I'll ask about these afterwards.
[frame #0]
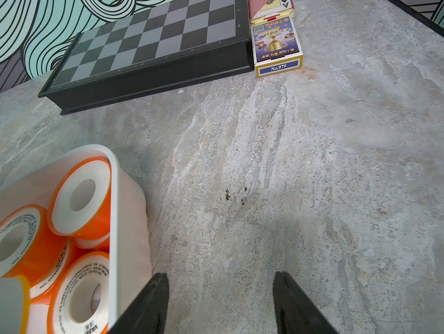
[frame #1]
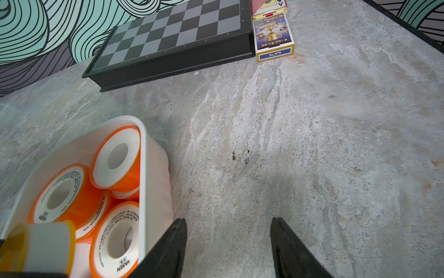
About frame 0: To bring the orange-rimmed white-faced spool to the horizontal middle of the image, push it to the right.
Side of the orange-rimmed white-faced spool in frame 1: left.
